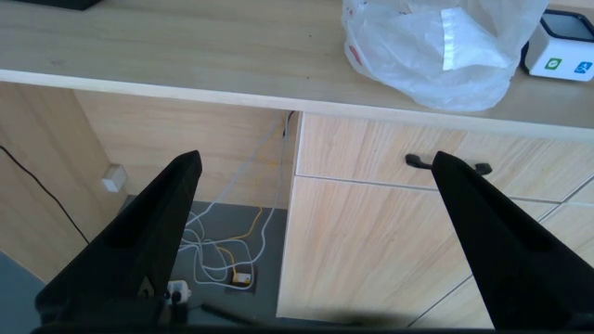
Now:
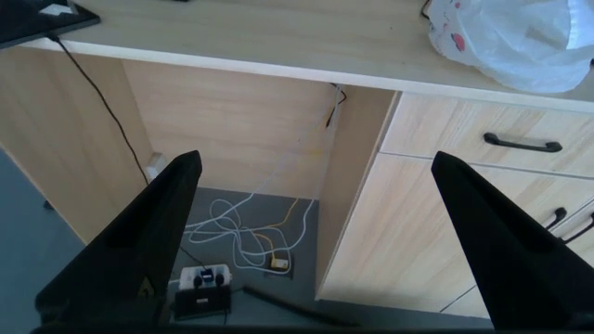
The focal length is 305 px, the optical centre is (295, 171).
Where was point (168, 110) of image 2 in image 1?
[118, 121]
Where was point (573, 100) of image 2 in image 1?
[492, 119]
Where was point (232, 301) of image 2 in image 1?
[189, 320]
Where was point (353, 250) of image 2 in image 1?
[298, 271]
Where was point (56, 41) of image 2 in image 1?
out of view
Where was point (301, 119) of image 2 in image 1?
[256, 128]
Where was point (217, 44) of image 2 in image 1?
[94, 63]
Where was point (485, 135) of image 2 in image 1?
[407, 157]
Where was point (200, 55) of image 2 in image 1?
[67, 76]
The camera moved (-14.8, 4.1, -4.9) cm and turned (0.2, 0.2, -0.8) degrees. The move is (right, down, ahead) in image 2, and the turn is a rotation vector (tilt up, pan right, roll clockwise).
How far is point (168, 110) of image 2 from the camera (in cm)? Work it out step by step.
Match in image 1: (118, 121)
Lens distortion: small
Without the rotation = (118, 121) rotated by (-0.2, -0.2, 0.8) degrees = (117, 120)
Disparity in x = 117 − 168 = -51 px
Pixels from centre = 117 − 295 = -178 px
Depth = (focal length × move right − pixels from centre × move ahead) / disparity = (305 × (-14.8) − (-178) × (-4.9)) / (-51) = (-4514 − 872.2) / (-51) = -5386.2 / (-51) = 105.6 cm
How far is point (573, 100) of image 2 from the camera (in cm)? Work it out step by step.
Match in image 1: (492, 119)
Lens distortion: small
Without the rotation = (492, 119) rotated by (-0.2, -0.2, 0.8) degrees = (491, 123)
Disparity in x = 491 − 573 = -82 px
Pixels from centre = 491 − 295 = 196 px
Depth = (focal length × move right − pixels from centre × move ahead) / disparity = (305 × (-14.8) − 196 × (-4.9)) / (-82) = (-4514 − (-960.4)) / (-82) = -3553.6 / (-82) = 43.3 cm
